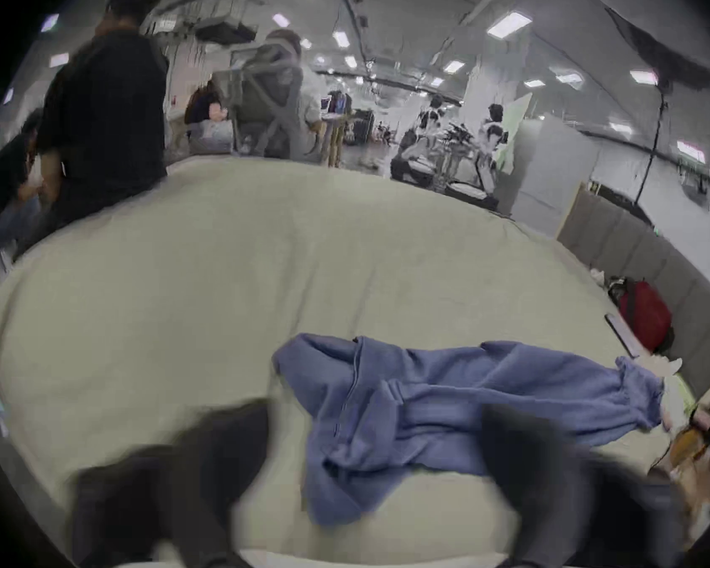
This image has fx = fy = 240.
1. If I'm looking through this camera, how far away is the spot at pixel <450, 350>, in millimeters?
211 mm
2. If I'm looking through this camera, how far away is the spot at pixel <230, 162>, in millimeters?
841 mm
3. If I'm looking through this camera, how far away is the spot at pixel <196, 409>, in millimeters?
140 mm
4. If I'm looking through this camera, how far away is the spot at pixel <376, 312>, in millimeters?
270 mm
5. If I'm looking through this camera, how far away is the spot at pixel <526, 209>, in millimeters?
2600 mm
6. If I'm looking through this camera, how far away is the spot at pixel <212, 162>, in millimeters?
815 mm
